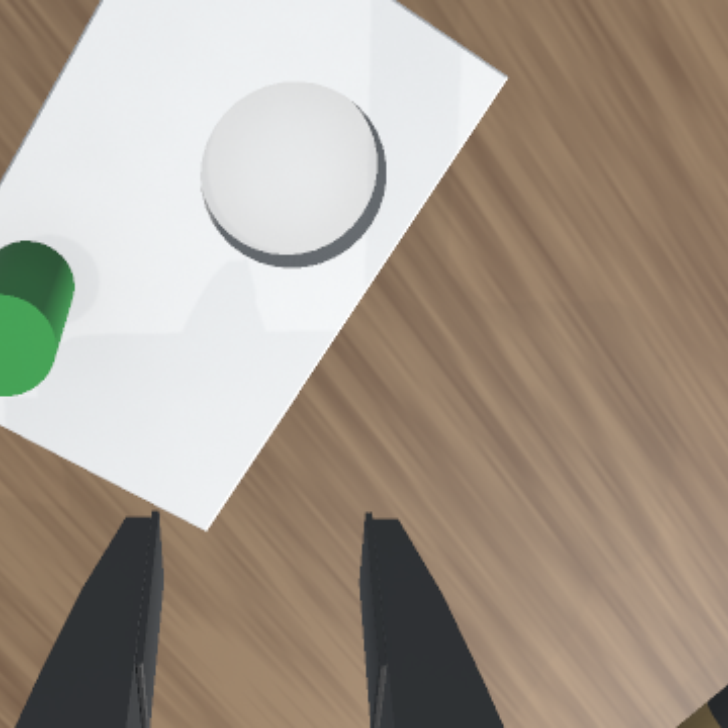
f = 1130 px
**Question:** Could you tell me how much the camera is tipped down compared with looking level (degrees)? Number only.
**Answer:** 68

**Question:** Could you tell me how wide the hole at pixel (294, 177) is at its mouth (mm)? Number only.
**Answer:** 37

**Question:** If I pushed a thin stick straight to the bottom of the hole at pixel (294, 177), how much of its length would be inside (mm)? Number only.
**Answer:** 11

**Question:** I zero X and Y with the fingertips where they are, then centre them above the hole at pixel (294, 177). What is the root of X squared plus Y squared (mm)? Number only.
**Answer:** 29

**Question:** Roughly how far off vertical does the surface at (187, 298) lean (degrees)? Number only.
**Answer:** 90

